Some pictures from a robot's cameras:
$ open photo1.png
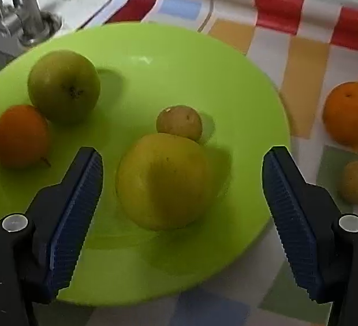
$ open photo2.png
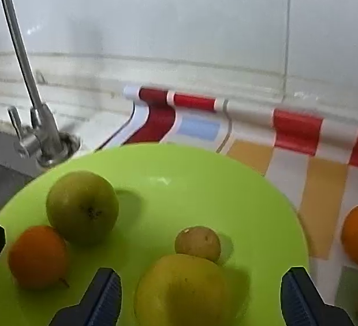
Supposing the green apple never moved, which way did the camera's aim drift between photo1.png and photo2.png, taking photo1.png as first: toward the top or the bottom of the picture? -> The top.
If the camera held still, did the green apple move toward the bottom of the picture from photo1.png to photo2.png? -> Yes.
